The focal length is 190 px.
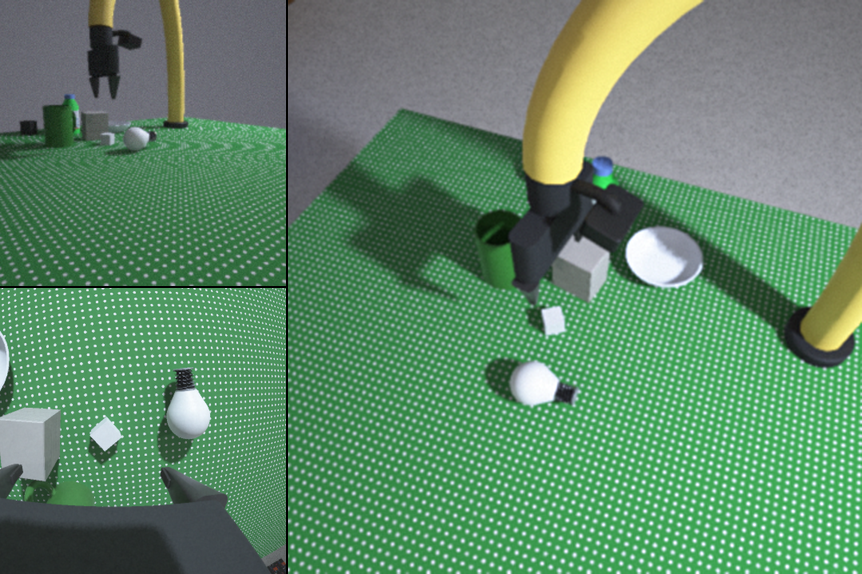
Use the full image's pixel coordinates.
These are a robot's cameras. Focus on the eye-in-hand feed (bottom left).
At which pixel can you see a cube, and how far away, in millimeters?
(105, 433), 219 millimeters

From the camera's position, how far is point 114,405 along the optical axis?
23.9cm

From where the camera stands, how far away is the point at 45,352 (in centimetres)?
20.3

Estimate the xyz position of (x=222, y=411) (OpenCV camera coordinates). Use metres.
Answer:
(0.121, -0.028, 0.273)

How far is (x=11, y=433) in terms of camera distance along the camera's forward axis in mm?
150

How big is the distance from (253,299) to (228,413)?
8.03 inches

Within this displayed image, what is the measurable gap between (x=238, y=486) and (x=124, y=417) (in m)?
0.25

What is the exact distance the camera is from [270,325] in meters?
0.26

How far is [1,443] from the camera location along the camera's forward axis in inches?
5.93

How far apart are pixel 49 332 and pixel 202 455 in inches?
10.81

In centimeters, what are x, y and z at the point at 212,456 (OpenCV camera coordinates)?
(11.0, 3.8, 28.9)

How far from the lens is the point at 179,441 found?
0.27 m

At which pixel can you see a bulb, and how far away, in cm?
(187, 408), 20.8 cm

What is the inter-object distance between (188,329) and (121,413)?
14.7cm

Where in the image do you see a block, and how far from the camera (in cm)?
[30,441], 15.7 cm

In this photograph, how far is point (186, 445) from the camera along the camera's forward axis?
27.4 cm

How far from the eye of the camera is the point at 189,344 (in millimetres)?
238
